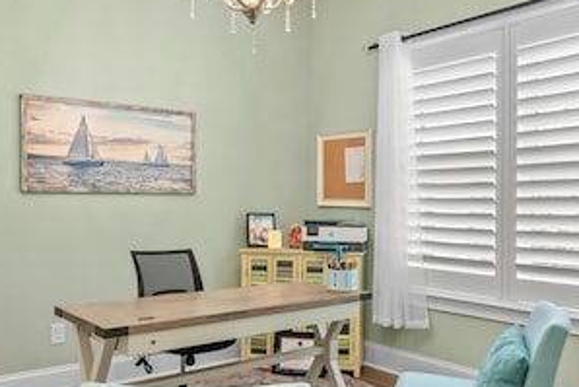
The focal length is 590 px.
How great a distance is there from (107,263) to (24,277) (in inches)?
20.9

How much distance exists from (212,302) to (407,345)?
1832 millimetres

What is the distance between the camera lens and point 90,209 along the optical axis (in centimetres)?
396

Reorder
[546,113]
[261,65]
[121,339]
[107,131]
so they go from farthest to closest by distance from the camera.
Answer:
[261,65] > [107,131] > [546,113] > [121,339]

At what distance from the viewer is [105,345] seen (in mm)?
2583

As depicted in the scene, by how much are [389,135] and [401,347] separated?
5.03ft

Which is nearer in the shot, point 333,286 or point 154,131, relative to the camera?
point 333,286

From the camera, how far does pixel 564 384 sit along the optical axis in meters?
3.32

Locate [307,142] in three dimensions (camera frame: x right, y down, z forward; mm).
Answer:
(159, -432, 5075)

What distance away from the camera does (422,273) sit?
405 centimetres

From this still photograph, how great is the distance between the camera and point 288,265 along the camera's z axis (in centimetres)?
442

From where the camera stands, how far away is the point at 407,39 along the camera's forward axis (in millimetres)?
4221

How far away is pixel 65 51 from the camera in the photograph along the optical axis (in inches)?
152

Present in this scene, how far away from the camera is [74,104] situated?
12.7ft

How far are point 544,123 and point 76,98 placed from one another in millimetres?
2920

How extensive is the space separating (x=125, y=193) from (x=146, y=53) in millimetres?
1007

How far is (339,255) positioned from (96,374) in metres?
1.93

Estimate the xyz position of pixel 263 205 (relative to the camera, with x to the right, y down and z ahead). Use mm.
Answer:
(-215, 97, 4839)

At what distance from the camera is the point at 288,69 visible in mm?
4984

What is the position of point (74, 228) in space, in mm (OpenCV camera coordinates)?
(-1409, 231, 3894)

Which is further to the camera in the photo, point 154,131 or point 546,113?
point 154,131

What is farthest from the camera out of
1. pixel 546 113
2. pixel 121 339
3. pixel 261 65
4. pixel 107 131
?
pixel 261 65

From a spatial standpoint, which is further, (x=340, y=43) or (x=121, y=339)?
(x=340, y=43)
